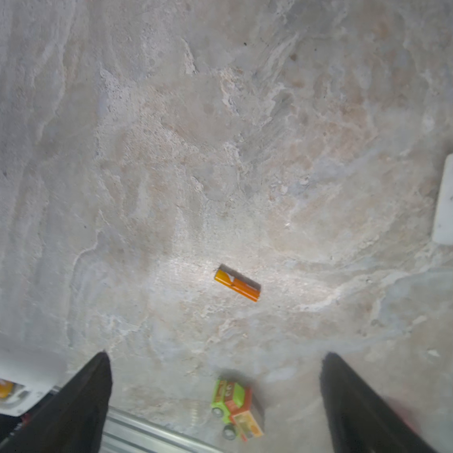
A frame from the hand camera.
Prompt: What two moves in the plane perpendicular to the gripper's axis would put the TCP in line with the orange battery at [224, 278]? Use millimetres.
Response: 10 mm to the right; 69 mm down

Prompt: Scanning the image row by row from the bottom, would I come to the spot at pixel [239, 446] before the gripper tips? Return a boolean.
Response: true

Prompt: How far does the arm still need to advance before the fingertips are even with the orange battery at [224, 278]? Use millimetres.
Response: 130 mm

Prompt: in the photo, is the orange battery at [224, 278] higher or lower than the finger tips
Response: higher

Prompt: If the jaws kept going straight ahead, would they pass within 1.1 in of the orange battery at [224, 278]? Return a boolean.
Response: false

